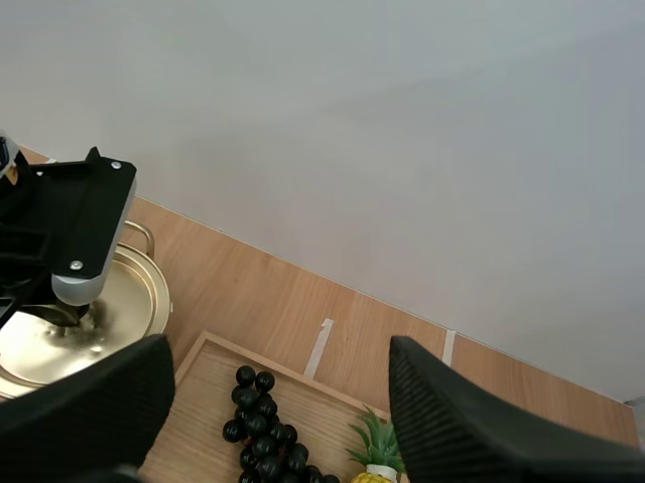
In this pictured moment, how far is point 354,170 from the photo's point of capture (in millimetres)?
397

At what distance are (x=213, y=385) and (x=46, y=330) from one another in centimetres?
16.5

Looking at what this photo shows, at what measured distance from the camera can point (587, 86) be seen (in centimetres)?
27.4

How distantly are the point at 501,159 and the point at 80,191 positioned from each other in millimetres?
332

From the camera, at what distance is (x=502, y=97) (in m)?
0.30

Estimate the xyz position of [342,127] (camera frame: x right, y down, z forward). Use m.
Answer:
(0.016, -0.110, 0.364)

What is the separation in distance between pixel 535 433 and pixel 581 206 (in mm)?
347

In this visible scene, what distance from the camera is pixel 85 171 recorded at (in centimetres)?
27.9

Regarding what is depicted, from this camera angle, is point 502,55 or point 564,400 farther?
point 564,400

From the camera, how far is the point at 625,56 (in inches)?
10.05

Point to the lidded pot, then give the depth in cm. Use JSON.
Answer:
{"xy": [73, 330], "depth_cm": 35.5}

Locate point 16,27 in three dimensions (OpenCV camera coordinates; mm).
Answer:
(-320, -227, 404)

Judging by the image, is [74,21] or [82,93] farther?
[82,93]

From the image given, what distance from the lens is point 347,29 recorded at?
299 millimetres

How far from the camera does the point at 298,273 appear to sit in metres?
0.54

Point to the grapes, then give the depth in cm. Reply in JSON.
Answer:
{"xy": [264, 428], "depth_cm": 36.6}

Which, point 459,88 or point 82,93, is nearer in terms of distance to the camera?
point 459,88

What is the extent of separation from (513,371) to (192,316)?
0.42 meters

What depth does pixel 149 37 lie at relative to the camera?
360 mm
